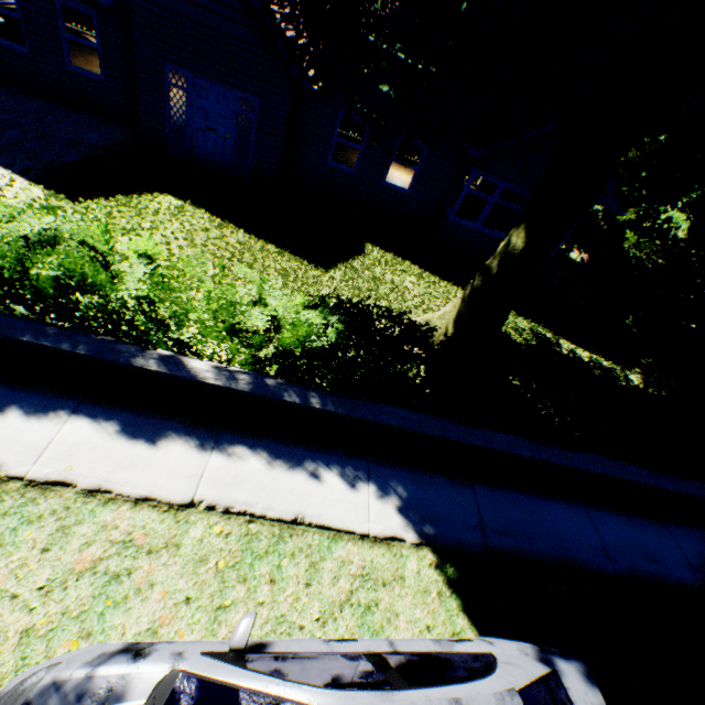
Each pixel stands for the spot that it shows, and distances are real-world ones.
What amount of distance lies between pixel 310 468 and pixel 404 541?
1.59 metres

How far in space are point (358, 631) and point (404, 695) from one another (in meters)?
1.67

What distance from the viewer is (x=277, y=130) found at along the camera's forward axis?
1041cm

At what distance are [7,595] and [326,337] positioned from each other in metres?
3.95

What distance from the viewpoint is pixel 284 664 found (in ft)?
8.37

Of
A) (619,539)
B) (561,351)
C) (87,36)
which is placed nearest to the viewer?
(619,539)

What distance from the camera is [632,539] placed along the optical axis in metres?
5.96

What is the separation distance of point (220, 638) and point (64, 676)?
4.56 ft

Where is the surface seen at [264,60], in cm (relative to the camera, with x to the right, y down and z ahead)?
(-232, -774, 933)

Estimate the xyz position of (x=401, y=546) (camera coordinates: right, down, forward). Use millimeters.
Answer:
(643, 2549, 4621)

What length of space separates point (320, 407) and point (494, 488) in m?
3.24

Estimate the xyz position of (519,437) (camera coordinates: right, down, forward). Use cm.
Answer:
(273, 140, 577)

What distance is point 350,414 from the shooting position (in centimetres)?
502

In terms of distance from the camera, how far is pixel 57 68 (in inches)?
415

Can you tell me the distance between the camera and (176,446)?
4609mm

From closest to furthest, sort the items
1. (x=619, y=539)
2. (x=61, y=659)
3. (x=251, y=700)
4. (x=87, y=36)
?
(x=251, y=700) < (x=61, y=659) < (x=619, y=539) < (x=87, y=36)

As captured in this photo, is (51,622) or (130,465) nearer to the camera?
(51,622)

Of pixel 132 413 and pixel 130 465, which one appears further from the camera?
pixel 132 413

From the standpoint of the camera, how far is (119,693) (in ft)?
7.64

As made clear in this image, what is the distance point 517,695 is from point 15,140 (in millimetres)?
13654

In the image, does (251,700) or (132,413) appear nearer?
(251,700)

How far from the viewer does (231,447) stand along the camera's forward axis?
15.9ft

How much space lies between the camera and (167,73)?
9.59 meters
